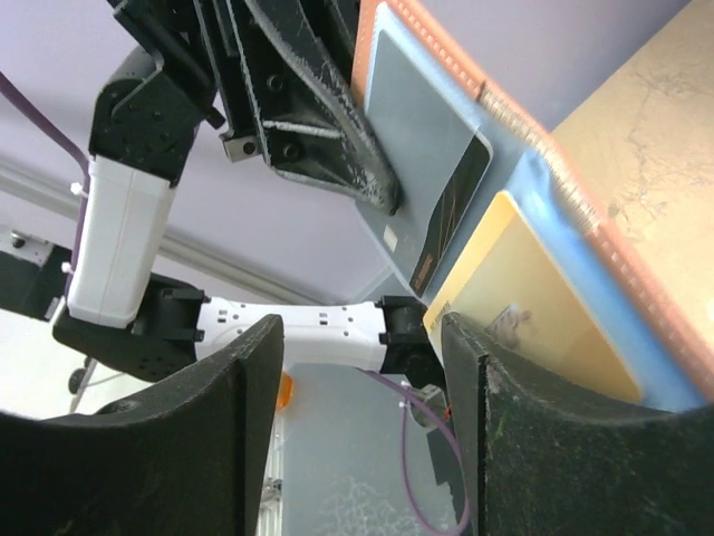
Input: Any idea how far the point at <498, 401> is from the point at <17, 396>, in cm?
Output: 284.0
Input: Along the viewing direction, how far away is the point at <256, 250>, in cm?
Output: 77.6
Input: What is the direct line distance between the point at <580, 293> and the point at <242, 258>, in cm?
Output: 74.6
Input: Give me the direct distance from the point at <362, 433> to the point at <184, 112>. Measure in cm.
Output: 55.2
